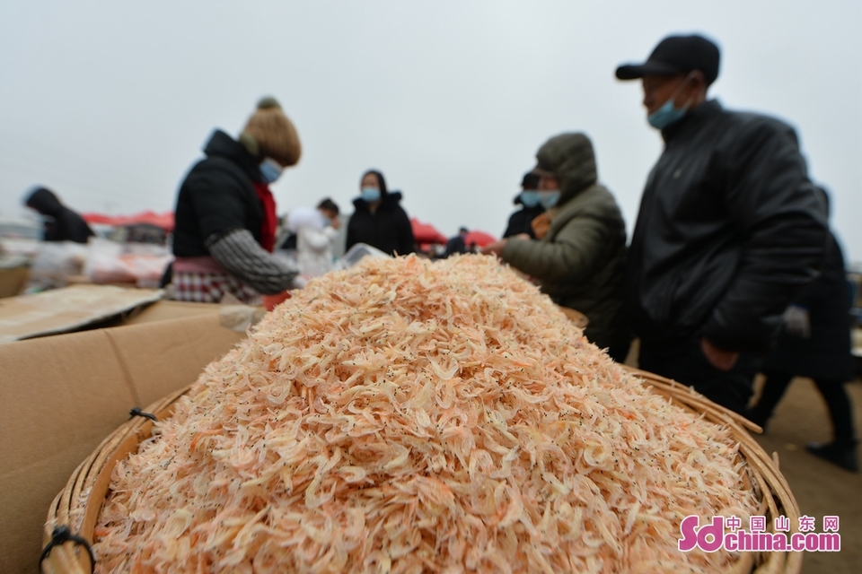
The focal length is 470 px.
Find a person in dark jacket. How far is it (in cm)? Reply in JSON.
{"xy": [716, 230], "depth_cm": 116.8}
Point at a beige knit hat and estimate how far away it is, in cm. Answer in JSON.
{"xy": [271, 134], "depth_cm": 150.9}
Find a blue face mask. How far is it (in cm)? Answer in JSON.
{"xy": [669, 110], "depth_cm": 130.2}
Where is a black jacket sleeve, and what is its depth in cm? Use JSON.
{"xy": [766, 233], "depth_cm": 105.8}
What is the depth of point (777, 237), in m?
1.05
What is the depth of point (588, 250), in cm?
130.5
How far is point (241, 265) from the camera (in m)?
1.33
